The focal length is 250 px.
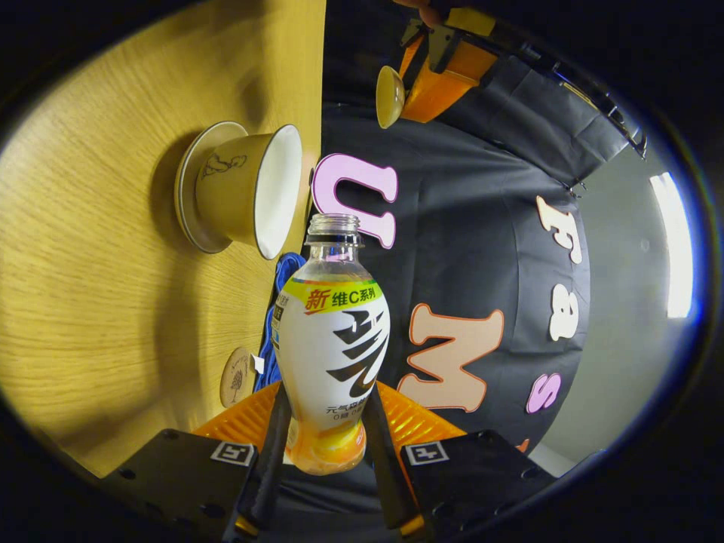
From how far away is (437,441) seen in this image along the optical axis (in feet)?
0.222

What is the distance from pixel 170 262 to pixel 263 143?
8.0cm

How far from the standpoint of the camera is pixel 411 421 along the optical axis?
0.092 meters

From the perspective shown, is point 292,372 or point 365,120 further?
point 365,120

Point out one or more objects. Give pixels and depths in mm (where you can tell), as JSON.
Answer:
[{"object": "teacup", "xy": [247, 188], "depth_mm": 75}, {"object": "tipped water bottle", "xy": [334, 346]}, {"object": "bench", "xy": [96, 302]}]

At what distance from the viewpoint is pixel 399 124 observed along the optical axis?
0.661 metres

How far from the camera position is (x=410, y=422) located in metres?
0.091

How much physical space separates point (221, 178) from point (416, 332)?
63.0 centimetres

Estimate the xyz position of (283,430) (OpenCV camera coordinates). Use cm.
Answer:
(-3.5, 8.8, 8.8)

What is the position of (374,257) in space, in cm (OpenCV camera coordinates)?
(3.5, -4.4, 66.5)

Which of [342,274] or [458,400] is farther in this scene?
[458,400]

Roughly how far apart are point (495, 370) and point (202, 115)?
2.922 feet

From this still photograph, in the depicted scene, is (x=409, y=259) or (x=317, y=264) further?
(x=409, y=259)

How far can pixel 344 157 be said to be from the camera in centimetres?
66.8

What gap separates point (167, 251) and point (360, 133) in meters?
0.766

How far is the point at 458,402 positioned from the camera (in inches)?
23.08

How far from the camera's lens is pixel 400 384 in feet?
1.919

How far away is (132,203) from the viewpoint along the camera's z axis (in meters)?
0.056
